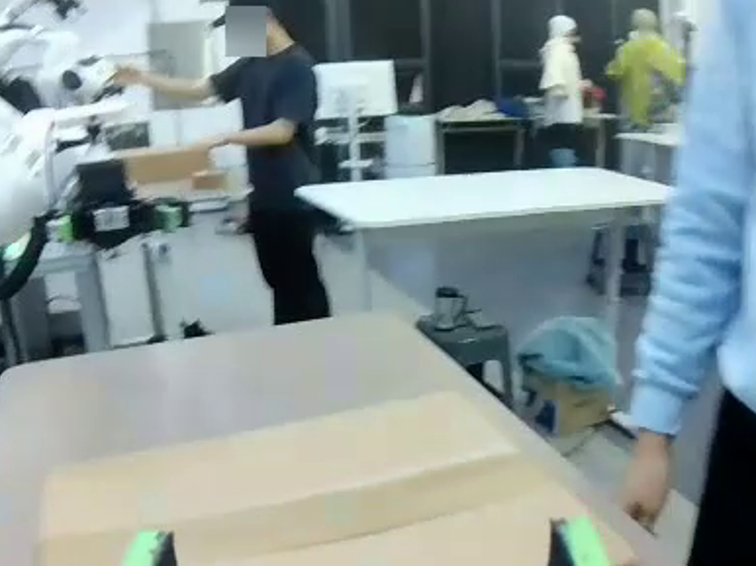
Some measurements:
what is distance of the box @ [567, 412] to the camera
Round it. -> 2.30 metres
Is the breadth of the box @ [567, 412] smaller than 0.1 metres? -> No
